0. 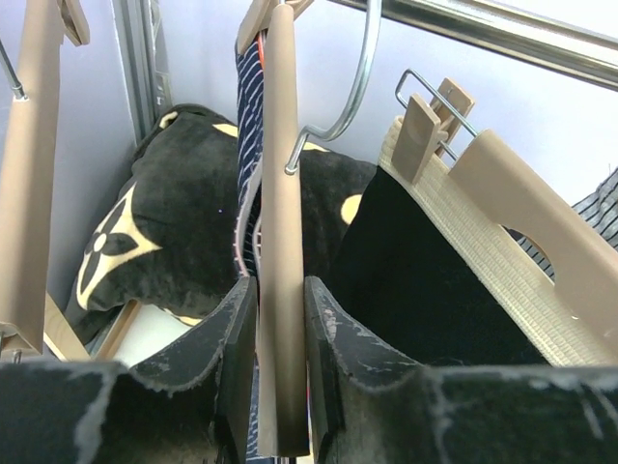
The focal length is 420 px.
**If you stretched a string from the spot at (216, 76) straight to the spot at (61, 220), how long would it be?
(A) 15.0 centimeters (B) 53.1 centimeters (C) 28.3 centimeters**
C

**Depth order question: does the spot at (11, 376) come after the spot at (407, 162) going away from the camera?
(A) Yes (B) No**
B

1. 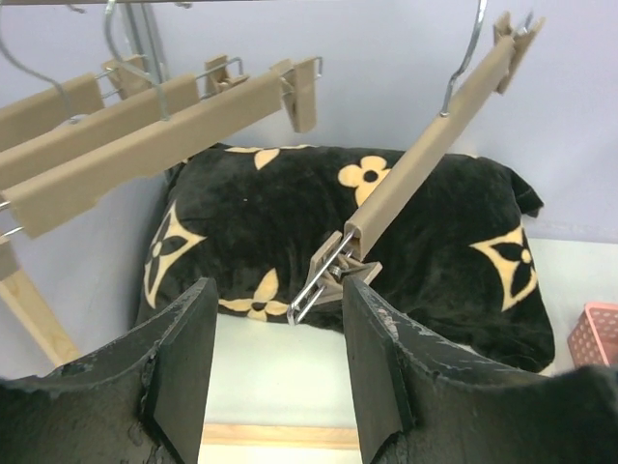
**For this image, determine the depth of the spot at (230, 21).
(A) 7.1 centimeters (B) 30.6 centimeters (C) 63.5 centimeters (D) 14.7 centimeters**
C

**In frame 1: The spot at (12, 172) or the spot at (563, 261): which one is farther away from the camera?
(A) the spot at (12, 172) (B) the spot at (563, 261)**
B

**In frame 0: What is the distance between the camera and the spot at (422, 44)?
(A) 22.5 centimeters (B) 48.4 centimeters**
B

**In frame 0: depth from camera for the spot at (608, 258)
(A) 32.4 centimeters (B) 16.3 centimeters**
B

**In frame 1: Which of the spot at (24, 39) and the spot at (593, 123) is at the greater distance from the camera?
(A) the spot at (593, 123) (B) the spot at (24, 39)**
A

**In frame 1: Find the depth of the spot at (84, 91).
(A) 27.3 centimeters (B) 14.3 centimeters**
A

